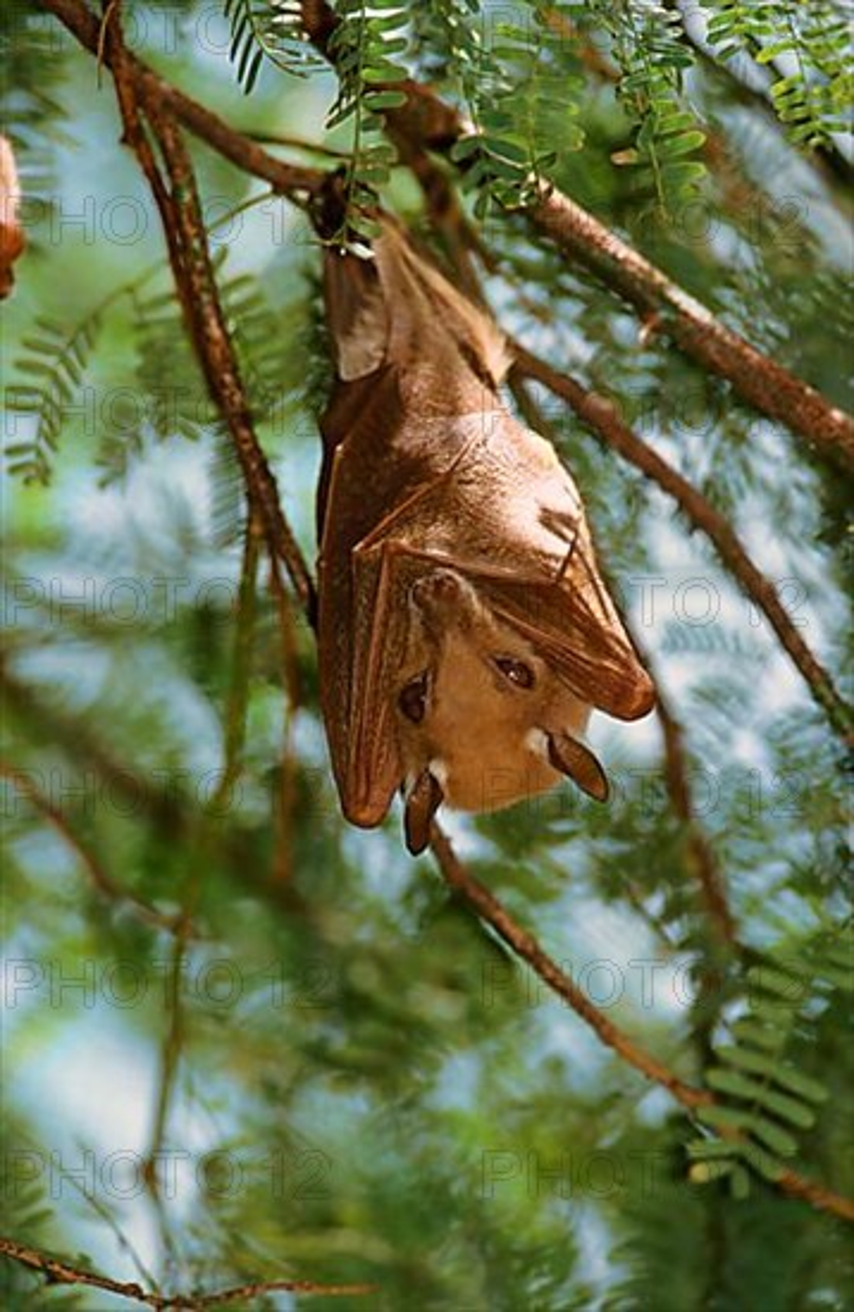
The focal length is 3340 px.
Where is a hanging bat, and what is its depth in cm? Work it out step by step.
Position in the image: (452, 561)
Endpoints: (385, 218), (494, 805)
Apparent size = sqrt((494 - 385)**2 + (805 - 218)**2) = 597 px
True size ~ 16.0 cm
Distance from the camera = focal length * true size / apparent size = 3340 * 16.0 / 597 = 89.5 cm
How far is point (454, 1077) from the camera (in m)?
1.06
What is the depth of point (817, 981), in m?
0.96
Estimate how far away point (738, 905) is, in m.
1.00
